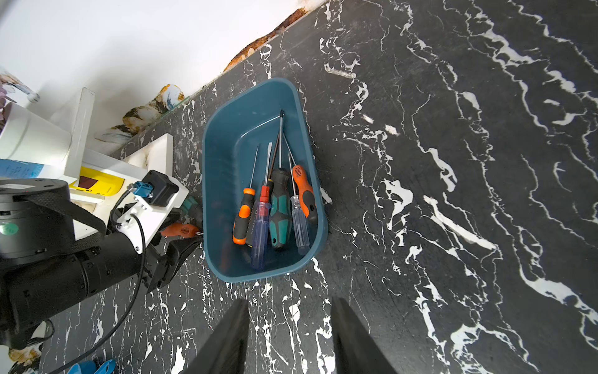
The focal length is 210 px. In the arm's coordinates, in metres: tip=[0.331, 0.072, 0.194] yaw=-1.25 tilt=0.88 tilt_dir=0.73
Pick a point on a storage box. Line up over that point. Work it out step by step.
Storage box: pixel (220, 181)
Going straight down, the gripper lands at: (355, 282)
Gap right in the picture ~ -0.196 m
Gap up in the picture ~ 0.137 m
Picture right, in the arm's axes = (cos(yaw), sin(yaw)) = (cos(-1.25), sin(-1.25)) = (0.315, -0.949)
Picture up, in the arm's axes = (-sin(yaw), cos(yaw)) = (0.949, 0.315)
Move = gap right * picture right + gap up * picture up = -0.196 * (0.315, -0.949) + 0.137 * (0.949, 0.315) = (0.068, 0.229) m
New position = tip + move = (0.331, 0.072) + (0.068, 0.229) = (0.399, 0.301) m
Distance to move = sqrt(0.068**2 + 0.229**2) = 0.239 m
Lined up to begin with (within 0.02 m)? 0.239 >= 0.02, so no
